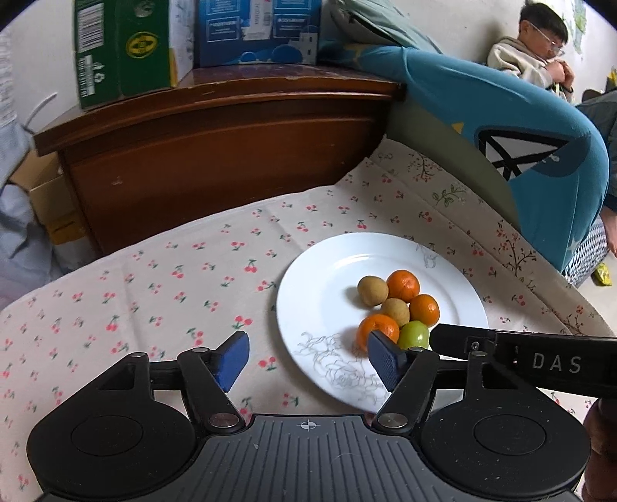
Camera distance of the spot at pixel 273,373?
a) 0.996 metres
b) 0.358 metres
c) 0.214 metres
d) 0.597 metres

c) 0.214 metres

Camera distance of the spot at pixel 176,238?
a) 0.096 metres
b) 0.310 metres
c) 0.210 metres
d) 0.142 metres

b) 0.310 metres

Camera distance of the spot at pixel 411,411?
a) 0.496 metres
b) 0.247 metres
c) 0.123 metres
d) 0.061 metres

d) 0.061 metres

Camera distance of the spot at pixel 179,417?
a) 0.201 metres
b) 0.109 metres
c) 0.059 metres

c) 0.059 metres

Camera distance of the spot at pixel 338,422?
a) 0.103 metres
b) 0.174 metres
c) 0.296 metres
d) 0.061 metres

d) 0.061 metres

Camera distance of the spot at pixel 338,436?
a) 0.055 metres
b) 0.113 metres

a) 0.055 metres

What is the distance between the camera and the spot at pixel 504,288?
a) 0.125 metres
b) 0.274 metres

b) 0.274 metres

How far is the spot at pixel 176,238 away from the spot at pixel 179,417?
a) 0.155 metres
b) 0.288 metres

b) 0.288 metres

